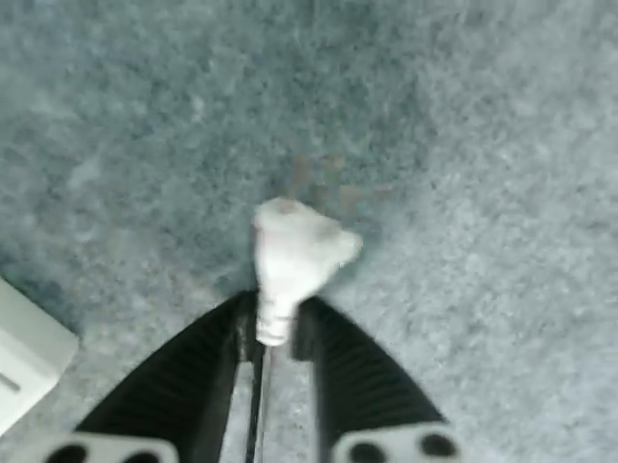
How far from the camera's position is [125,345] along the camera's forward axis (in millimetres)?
146

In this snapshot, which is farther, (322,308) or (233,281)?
(233,281)

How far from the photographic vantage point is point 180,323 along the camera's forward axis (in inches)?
5.76

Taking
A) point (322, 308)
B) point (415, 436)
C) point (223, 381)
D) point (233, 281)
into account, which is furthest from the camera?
point (233, 281)

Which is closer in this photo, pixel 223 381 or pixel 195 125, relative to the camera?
pixel 223 381

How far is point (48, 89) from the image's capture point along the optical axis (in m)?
0.119

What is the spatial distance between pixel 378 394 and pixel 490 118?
89mm

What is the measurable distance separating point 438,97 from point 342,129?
0.096 ft

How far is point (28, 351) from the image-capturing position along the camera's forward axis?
0.123 metres

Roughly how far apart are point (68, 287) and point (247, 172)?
0.067 meters

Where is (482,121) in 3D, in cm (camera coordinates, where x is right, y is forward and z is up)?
(5.3, 13.1, 3.2)

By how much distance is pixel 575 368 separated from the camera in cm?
16.3

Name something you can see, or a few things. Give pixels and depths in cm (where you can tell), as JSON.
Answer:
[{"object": "white block", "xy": [24, 363], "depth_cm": 12.2}, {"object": "white two-prong plug", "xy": [294, 246]}]

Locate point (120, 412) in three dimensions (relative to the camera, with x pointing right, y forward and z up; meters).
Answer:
(-0.033, 0.079, -0.033)

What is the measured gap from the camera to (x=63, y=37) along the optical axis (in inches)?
4.57

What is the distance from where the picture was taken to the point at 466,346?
15.7 centimetres

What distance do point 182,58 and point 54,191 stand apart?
5.4cm

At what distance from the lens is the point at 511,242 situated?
0.475 ft
